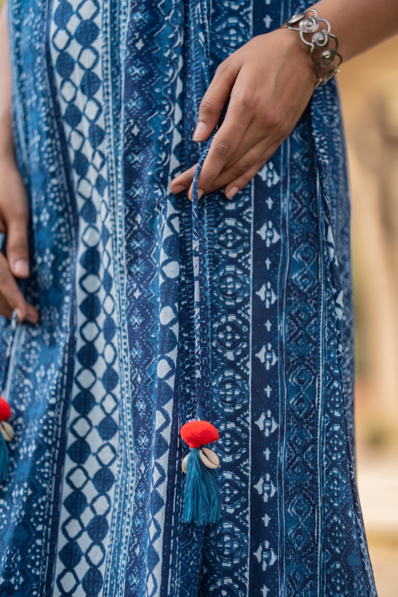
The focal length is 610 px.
Input: Do you think the red pom pom located at x=198, y=433 or the surface at x=108, y=135 is closer to the camera?
Output: The red pom pom located at x=198, y=433.
Input: distance from the silver bracelet located at x=317, y=43 to the blue thread tassel located at x=201, y=492, in centimetres?
Output: 39.7 cm.
Input: How much distance lies between the red pom pom located at x=198, y=433 and the surface at x=247, y=312, point to point, in centimetres?
Output: 11.9 cm.
Input: please estimate depth for the blue thread tassel located at x=201, y=492
Report lengths in centimetres.
Output: 47.8 cm.
Input: Tell me the distance between the camera and the silver bracelet. Report lengths in centimetres.
Output: 54.1 cm.
Input: So how far away from us is the surface at x=230, y=487 in this picture, in centimetres?
Output: 51.0 cm.
Input: If I'm looking through this camera, how far away is the surface at x=274, y=402, in centimetres?
Output: 53.6 cm.
